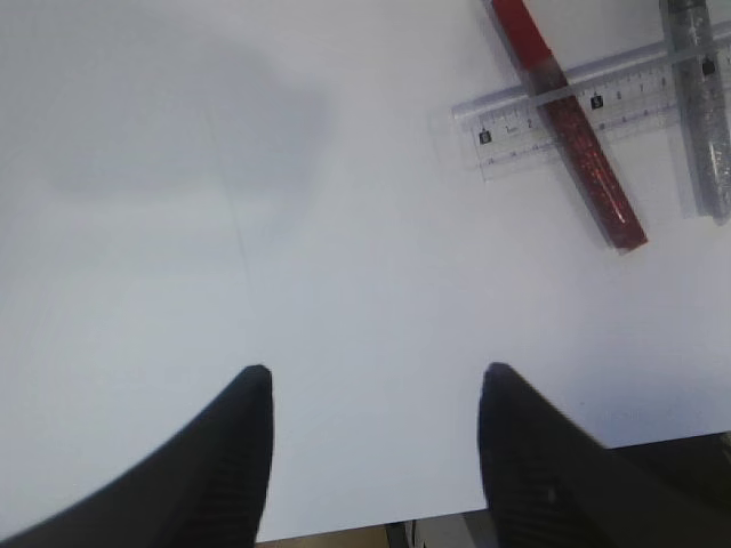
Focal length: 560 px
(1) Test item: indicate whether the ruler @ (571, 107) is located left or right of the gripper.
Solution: Right
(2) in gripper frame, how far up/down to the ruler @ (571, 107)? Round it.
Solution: 4 cm up
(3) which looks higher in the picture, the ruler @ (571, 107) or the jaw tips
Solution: The ruler @ (571, 107)
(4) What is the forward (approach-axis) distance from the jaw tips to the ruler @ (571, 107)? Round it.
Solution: 15 cm
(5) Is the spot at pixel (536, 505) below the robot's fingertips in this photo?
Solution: Yes
